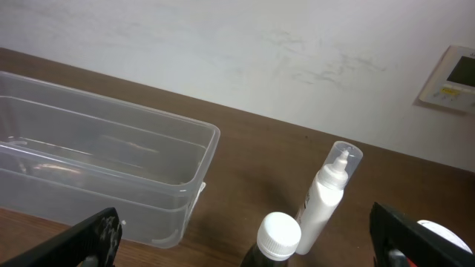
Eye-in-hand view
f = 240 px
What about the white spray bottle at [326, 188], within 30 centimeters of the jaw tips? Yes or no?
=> yes
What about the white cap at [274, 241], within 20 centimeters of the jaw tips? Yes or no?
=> yes
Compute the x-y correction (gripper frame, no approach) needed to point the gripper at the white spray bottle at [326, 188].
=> right: 9.2 centimeters and down: 8.1 centimeters
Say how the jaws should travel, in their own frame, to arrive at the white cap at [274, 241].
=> right: 2.7 centimeters, down: 6.3 centimeters and forward: 4.6 centimeters
